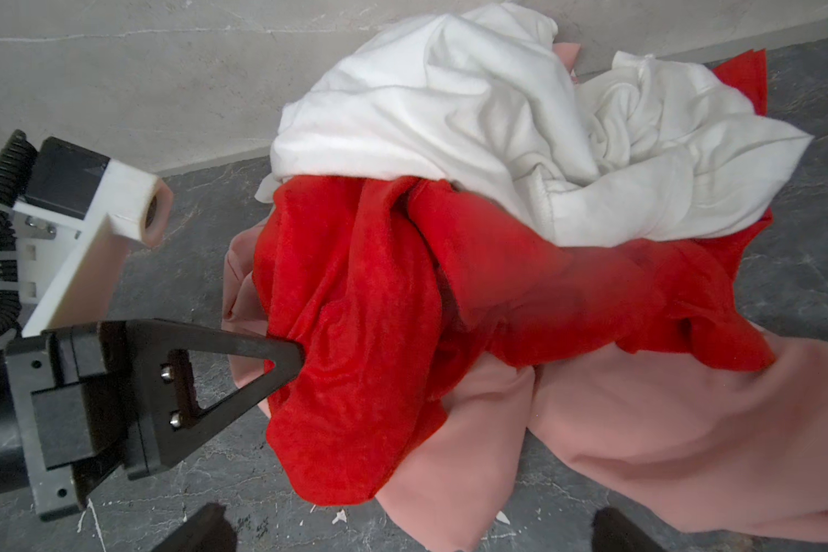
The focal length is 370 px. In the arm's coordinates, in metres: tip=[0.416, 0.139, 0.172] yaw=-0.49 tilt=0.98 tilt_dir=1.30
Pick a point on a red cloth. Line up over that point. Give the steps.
Red cloth: pixel (362, 323)
Going straight down, the gripper lands at: (474, 518)
Gap right in the picture ≈ -0.036 m
Gap up in the picture ≈ 0.077 m
Picture right, in the arm's axes = (cos(yaw), sin(yaw)) = (cos(-0.49), sin(-0.49)) = (0.882, -0.471)
Picture up, in the arm's axes = (-sin(yaw), cos(yaw)) = (0.471, 0.882)
Move = gap right × picture right + gap up × picture up = -0.036 × (0.882, -0.471) + 0.077 × (0.471, 0.882) = (0.005, 0.085) m
New position = tip + move = (0.416, 0.139) + (0.005, 0.085) = (0.421, 0.224) m
Length of the move = √(0.005² + 0.085²) = 0.085 m
Lined up already (within 0.02 m)? 0.085 ≥ 0.02, so no
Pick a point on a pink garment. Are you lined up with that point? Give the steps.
Pink garment: pixel (705, 426)
Going straight down, the gripper lands at: (474, 518)
Gap right in the picture ≈ 0.121 m
Gap up in the picture ≈ 0.039 m
Picture right, in the arm's axes = (cos(yaw), sin(yaw)) = (cos(-0.49), sin(-0.49)) = (0.882, -0.471)
Picture up, in the arm's axes = (-sin(yaw), cos(yaw)) = (0.471, 0.882)
Move = gap right × picture right + gap up × picture up = 0.121 × (0.882, -0.471) + 0.039 × (0.471, 0.882) = (0.125, -0.023) m
New position = tip + move = (0.416, 0.139) + (0.125, -0.023) = (0.541, 0.116) m
Length of the move = √(0.125² + (-0.023)²) = 0.127 m
Lined up (within 0.02 m)? 0.127 ≥ 0.02, so no
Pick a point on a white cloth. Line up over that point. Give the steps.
White cloth: pixel (476, 113)
Going straight down, the gripper lands at: (474, 518)
Gap right in the picture ≈ 0.029 m
Gap up in the picture ≈ 0.157 m
Picture right, in the arm's axes = (cos(yaw), sin(yaw)) = (cos(-0.49), sin(-0.49)) = (0.882, -0.471)
Picture up, in the arm's axes = (-sin(yaw), cos(yaw)) = (0.471, 0.882)
Move = gap right × picture right + gap up × picture up = 0.029 × (0.882, -0.471) + 0.157 × (0.471, 0.882) = (0.100, 0.125) m
New position = tip + move = (0.416, 0.139) + (0.100, 0.125) = (0.516, 0.264) m
Length of the move = √(0.100² + 0.125²) = 0.160 m
Lined up already (within 0.02 m)? 0.160 ≥ 0.02, so no
